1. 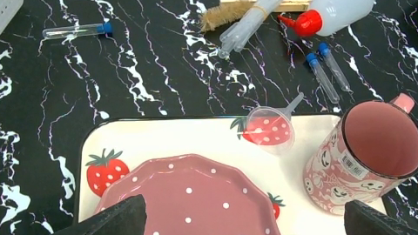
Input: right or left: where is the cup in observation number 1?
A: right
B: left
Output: A
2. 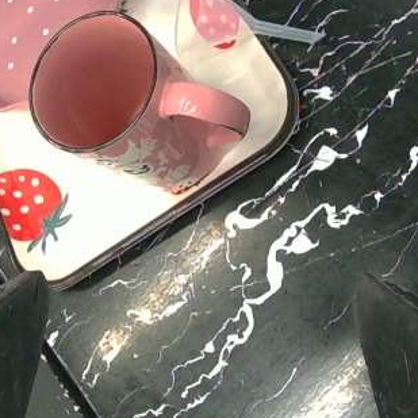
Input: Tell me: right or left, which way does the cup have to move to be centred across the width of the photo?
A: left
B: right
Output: B
